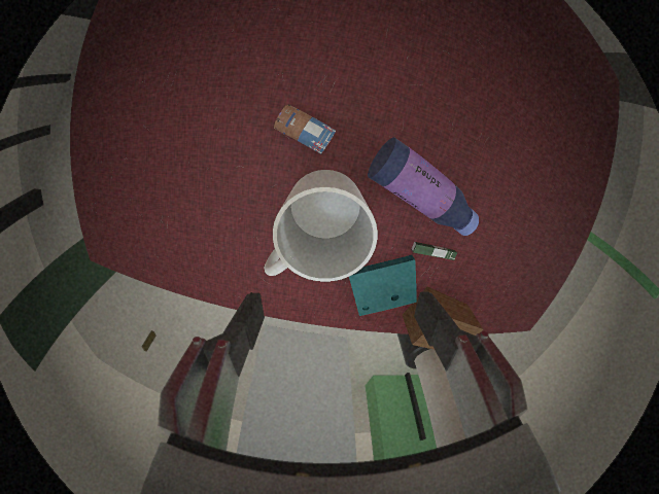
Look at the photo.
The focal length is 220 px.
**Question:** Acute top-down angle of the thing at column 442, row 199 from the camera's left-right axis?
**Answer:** 30 deg

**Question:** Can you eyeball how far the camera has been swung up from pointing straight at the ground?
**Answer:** 29 deg

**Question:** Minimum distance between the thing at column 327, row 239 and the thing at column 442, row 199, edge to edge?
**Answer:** 1.4 centimeters

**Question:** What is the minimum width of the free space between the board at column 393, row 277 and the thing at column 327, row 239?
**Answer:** 4.7 centimeters

